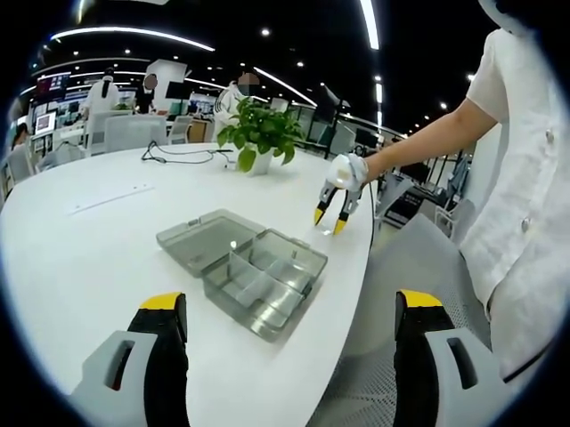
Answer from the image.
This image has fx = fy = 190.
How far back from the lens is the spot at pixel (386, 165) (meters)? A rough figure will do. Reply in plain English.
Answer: The camera is separated from the spot at pixel (386, 165) by 0.39 m.
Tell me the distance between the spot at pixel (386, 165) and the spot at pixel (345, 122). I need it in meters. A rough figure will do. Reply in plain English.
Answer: Taking depth into account, the spot at pixel (386, 165) and the spot at pixel (345, 122) are 5.47 m apart.
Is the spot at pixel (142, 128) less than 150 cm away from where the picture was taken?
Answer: Yep
